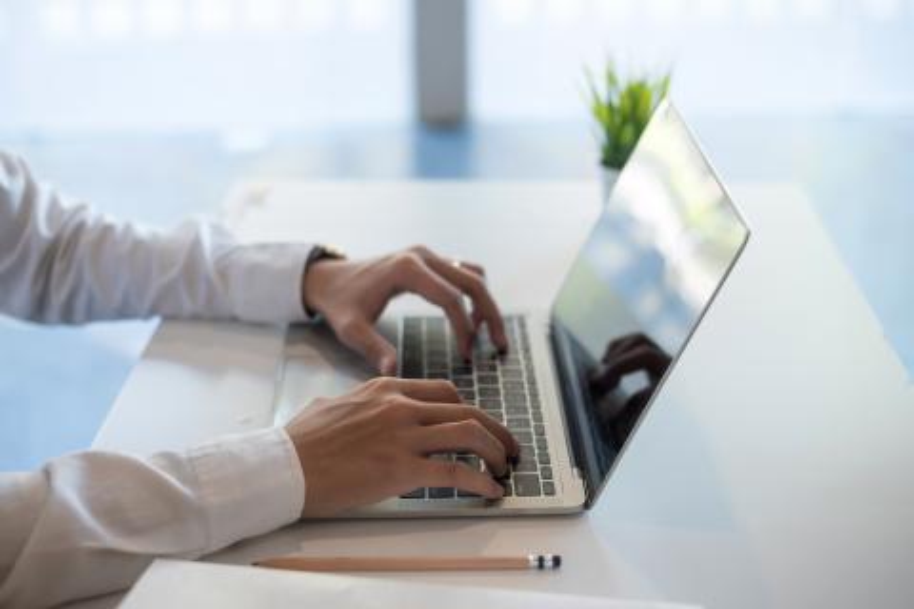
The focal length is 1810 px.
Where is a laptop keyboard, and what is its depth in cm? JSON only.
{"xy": [488, 394], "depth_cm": 120.9}
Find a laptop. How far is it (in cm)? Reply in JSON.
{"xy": [581, 337], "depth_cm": 125.5}
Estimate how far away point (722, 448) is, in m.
1.166
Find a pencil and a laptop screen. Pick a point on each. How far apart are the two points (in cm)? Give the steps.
Pencil: at (414, 562), depth ≈ 104.4 cm
Laptop screen: at (644, 282), depth ≈ 119.4 cm
Gap in the image plane ≈ 22.1 cm
Depth gap = 119.4 − 104.4 = 15.0 cm
Distance = √(gap in the image plane² + depth gap²) = √(22.1² + 15.0²) = 26.7 cm
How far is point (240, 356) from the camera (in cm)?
125.6
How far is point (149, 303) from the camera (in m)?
1.333
